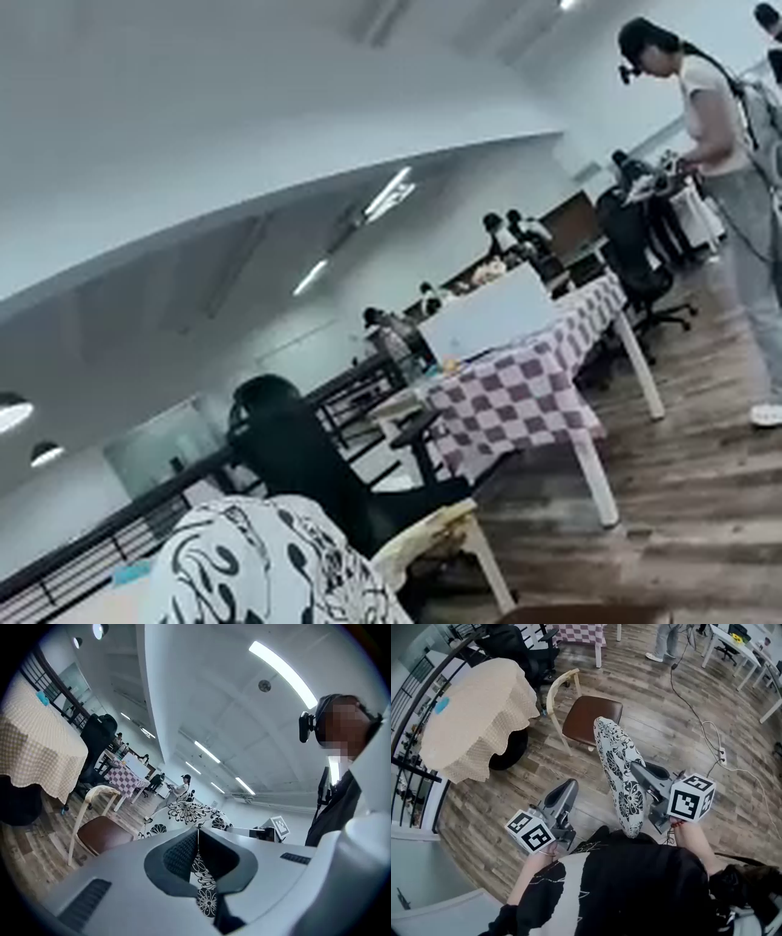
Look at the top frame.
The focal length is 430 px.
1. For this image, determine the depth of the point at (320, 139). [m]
about 3.20 m
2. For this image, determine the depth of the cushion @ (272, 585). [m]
about 0.10 m
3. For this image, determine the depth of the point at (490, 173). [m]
about 5.96 m
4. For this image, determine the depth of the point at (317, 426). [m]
about 1.23 m
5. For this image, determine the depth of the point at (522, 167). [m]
about 5.75 m
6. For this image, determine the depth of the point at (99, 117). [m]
about 2.23 m
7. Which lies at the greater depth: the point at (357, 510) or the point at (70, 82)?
the point at (70, 82)
